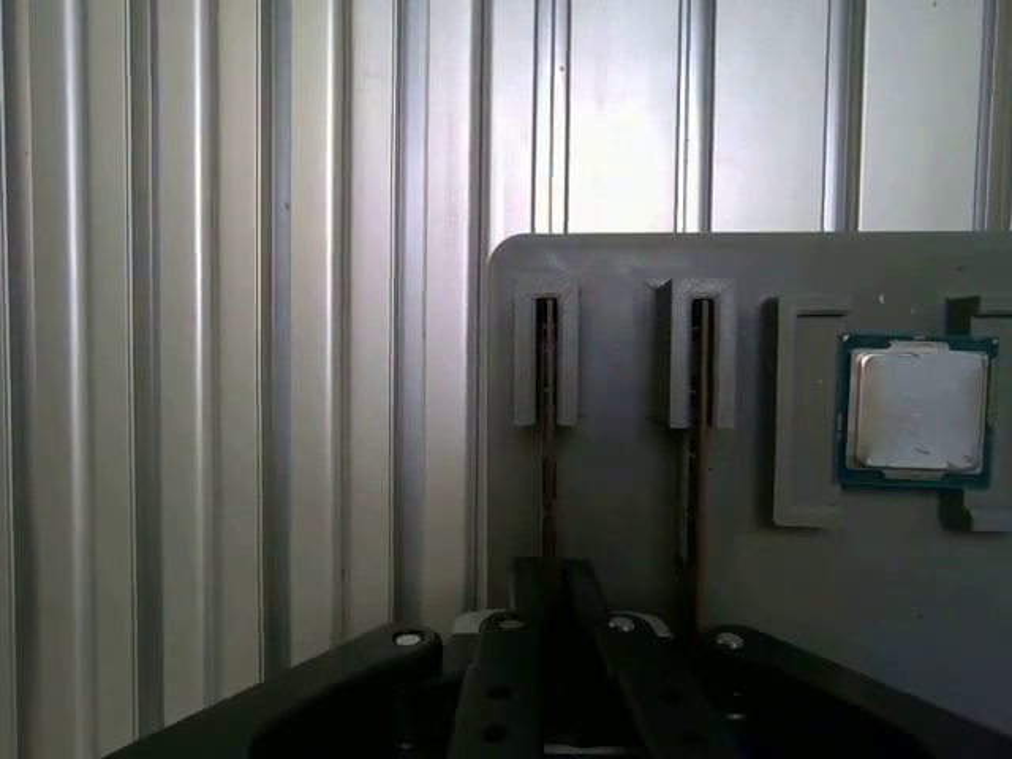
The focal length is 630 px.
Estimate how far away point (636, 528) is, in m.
0.167
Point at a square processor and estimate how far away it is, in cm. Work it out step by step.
Position in the image: (914, 394)
Edges: (913, 484), (918, 337)
Span in the image = sqrt((918 - 913)^2 + (484 - 337)^2) = 147 px
True span: about 3.6 cm
Distance = focal length * true span / span in the image = 630 * 3.6 / 147 = 15.4 cm
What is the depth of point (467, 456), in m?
0.176
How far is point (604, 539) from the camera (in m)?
0.168
